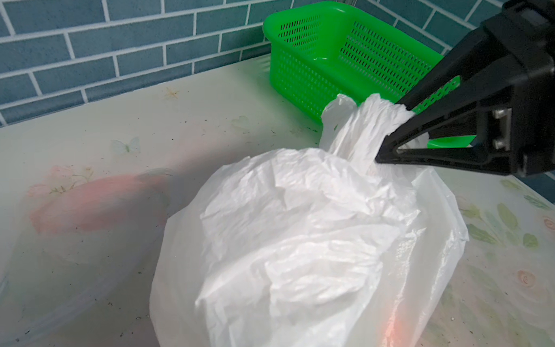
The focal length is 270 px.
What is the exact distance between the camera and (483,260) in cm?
44.3

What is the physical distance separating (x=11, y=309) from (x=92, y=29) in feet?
1.21

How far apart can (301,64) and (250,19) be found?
0.653 feet

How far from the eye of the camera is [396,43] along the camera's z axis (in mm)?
625

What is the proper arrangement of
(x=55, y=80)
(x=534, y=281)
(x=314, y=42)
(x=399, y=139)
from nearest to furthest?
1. (x=399, y=139)
2. (x=55, y=80)
3. (x=534, y=281)
4. (x=314, y=42)

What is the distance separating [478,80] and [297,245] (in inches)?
5.43

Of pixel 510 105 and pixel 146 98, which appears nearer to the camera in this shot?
pixel 510 105

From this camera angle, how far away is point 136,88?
0.50m

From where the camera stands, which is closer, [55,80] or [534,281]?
[55,80]

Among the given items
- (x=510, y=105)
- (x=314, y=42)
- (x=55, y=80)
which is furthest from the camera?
(x=314, y=42)

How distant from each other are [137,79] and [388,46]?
1.624 feet

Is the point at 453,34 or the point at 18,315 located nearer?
the point at 18,315

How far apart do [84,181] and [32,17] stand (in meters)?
0.21

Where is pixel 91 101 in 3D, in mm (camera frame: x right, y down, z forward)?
(-325, -118, 454)

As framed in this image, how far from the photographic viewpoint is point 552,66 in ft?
0.52

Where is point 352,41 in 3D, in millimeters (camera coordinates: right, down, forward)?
(153, -256, 677)

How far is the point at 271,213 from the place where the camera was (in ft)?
0.37

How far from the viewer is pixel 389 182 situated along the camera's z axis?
19.7 centimetres

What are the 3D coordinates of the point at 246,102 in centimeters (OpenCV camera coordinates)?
(-6.3, -11.9, 53.4)

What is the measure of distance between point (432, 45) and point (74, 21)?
693 mm

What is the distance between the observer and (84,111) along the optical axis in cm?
41.1

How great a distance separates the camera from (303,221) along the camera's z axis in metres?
0.11

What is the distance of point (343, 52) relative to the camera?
2.282 feet
